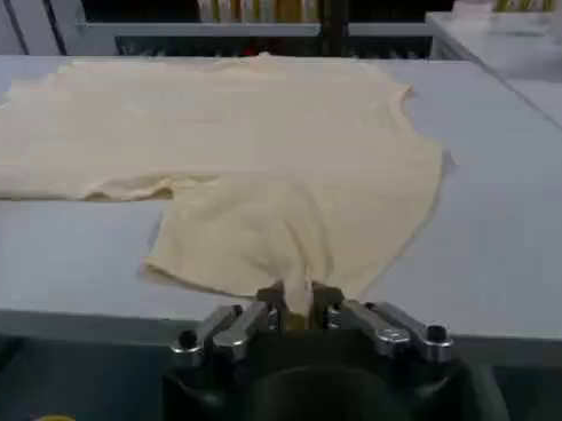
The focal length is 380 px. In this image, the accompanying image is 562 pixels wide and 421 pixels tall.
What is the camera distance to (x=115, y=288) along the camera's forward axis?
0.233 m

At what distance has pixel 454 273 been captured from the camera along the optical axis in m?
0.232

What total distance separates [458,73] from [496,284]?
38.7 centimetres

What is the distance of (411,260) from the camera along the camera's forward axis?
241 mm

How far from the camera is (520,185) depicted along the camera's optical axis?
30.1cm

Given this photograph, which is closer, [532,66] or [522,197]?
[522,197]

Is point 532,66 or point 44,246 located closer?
point 44,246

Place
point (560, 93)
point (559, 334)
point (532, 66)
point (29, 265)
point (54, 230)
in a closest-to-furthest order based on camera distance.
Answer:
1. point (559, 334)
2. point (29, 265)
3. point (54, 230)
4. point (560, 93)
5. point (532, 66)

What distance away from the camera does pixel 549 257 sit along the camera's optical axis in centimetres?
24.0

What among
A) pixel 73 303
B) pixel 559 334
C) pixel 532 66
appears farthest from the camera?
pixel 532 66

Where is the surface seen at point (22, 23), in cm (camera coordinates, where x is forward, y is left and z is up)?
(202.6, 135.8, 98.1)

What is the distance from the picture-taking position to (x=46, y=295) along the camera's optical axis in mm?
230

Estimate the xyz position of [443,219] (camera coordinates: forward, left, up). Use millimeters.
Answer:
(274, -119, -6)

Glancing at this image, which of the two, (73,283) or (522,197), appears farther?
(522,197)

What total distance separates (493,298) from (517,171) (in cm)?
15.5

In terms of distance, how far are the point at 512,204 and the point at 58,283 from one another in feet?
1.055

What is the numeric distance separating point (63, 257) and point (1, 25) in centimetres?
244.7

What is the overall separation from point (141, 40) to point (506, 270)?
5.050ft

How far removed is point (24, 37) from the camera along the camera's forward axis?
2.070m

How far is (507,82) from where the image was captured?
0.471 metres

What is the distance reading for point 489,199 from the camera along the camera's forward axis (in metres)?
0.288

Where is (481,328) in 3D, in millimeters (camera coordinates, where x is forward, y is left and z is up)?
(200, -109, -64)
